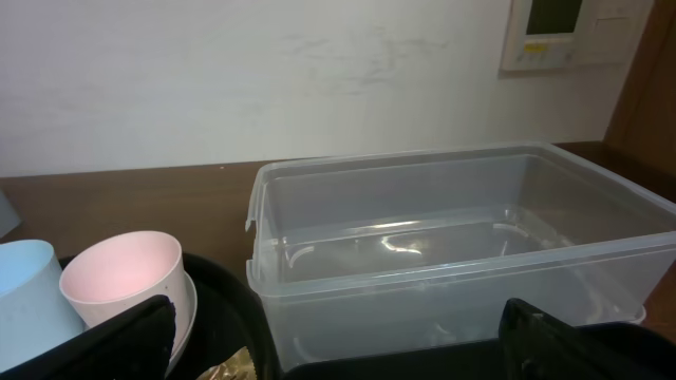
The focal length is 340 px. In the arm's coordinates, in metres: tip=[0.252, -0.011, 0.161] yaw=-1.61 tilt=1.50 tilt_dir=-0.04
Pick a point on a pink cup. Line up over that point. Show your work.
Pink cup: pixel (128, 269)
Spot straight below the gripper: below the image
Gap right in the image ~ -0.168 m
Gap up in the image ~ 0.138 m
Image right, in the arm's axes = (cos(yaw), sin(yaw)) = (cos(-1.61), sin(-1.61)) = (-0.039, -0.999)
Image up, in the arm's axes = (-sin(yaw), cos(yaw)) = (0.999, -0.039)
Move = gap right * image right + gap up * image up = -0.168 * (-0.039, -0.999) + 0.138 * (0.999, -0.039) = (0.144, 0.162) m
Goal = tip + move = (0.252, -0.011) + (0.144, 0.162) = (0.396, 0.151) m
Length of the move = sqrt(0.144**2 + 0.162**2) = 0.217 m
Lined up already (within 0.02 m)? 0.217 >= 0.02, so no
